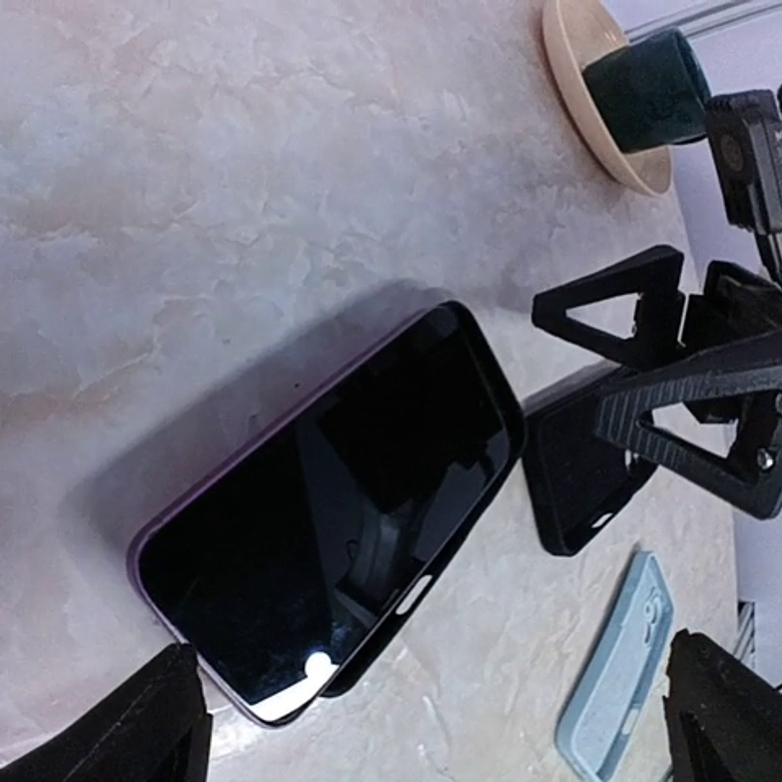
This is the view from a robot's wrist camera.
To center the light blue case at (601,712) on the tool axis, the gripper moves 0.105 meters right and 0.221 meters down.
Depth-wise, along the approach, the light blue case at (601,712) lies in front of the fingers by 0.124 meters.
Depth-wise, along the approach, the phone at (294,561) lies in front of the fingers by 0.053 meters.
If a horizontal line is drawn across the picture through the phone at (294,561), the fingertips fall below it.
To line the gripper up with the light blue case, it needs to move 0.105 meters right.
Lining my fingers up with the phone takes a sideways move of 0.038 meters left.
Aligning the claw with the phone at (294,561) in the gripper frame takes 0.038 meters left and 0.021 meters down.
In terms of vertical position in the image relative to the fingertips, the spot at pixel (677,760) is further down.
